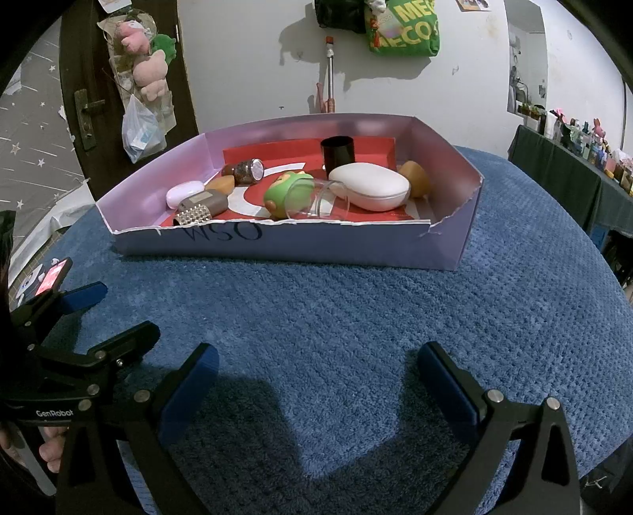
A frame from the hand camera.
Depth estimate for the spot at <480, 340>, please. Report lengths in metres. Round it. 0.11 metres
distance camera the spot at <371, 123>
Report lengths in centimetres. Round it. 27 centimetres
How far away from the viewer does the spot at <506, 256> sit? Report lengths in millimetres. 151 millimetres
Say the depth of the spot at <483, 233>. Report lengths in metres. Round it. 0.17 metres
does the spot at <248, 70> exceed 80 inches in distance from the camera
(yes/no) no
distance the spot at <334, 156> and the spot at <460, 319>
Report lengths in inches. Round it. 8 inches
